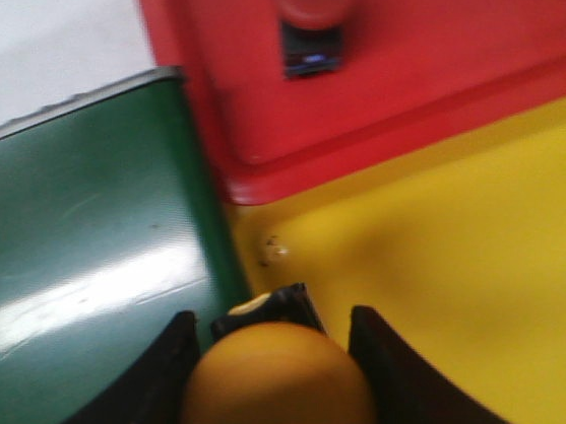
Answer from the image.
Input: How far is it from the spot at pixel x=46, y=316 over to the spot at pixel x=343, y=122 in cm? Digits only.
Output: 17.5
Input: Is it more than 50 centimeters from the camera to the spot at pixel x=46, y=316?
Output: No.
Input: From where this photo was taken, how far away is the spot at pixel x=293, y=95 in cm? Digits only.
Output: 27.6
Input: What's the distance to the spot at pixel x=343, y=122 from the camera position in cm? Digits only.
Output: 27.6
Input: Roughly how far is the spot at pixel x=293, y=95 from the spot at pixel x=133, y=32 in the actual scene in cm? Digits only.
Output: 9.7
Input: I'm wondering how far the spot at pixel x=512, y=257 is from the spot at pixel x=261, y=391. (in cm) Digits only.
Output: 22.7
Input: the spot at pixel x=261, y=391 further than 20 centimeters from cam
Output: No.
Input: Judging by depth only, is the spot at pixel x=512, y=257 nearer to the viewer than the spot at pixel x=340, y=415?
Output: No.
